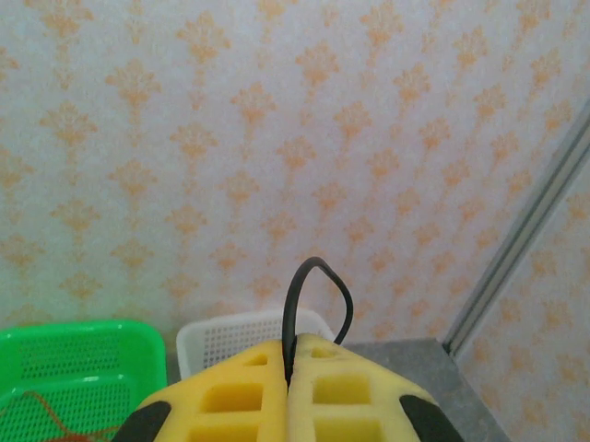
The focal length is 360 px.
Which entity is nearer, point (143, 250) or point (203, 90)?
point (203, 90)

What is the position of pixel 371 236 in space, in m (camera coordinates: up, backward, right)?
(-0.025, -0.638, 0.143)

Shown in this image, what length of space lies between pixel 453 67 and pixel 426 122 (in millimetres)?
80

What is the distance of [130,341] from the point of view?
1.889 feet

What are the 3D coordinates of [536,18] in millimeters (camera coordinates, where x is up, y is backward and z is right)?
(282, -499, 341)

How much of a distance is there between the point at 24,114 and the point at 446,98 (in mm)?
548

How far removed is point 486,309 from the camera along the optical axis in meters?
0.78

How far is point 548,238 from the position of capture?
67.0 centimetres

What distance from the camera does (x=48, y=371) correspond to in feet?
1.82

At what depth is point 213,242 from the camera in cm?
56.1

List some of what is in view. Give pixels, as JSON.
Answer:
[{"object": "black cable", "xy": [313, 261]}]

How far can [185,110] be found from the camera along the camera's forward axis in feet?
1.47

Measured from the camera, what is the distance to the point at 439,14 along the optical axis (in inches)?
18.28

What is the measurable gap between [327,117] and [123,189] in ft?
0.96

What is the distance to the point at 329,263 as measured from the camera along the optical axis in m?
0.65

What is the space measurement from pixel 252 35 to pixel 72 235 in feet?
1.17

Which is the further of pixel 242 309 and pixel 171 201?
pixel 242 309

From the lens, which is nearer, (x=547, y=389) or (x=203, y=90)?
(x=203, y=90)
